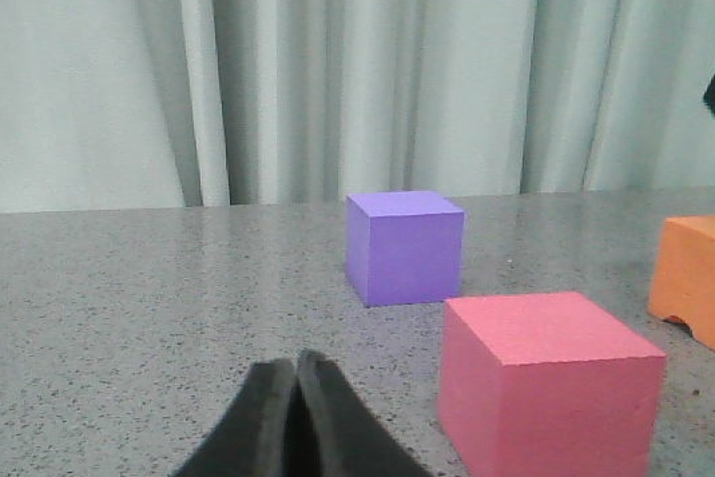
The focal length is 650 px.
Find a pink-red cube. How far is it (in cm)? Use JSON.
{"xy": [548, 393], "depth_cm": 22.8}
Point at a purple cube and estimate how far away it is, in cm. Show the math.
Position in the image: (405, 247)
Edges: (346, 248), (461, 248)
Apparent size = 461 - 346 = 115 px
True size ~ 7.7 cm
Distance = focal length * true size / apparent size = 650 * 7.7 / 115 = 43.5 cm
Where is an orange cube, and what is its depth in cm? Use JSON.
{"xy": [688, 278], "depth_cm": 36.8}
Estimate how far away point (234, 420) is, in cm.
9.5
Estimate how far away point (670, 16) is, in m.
0.668
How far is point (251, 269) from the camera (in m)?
0.481
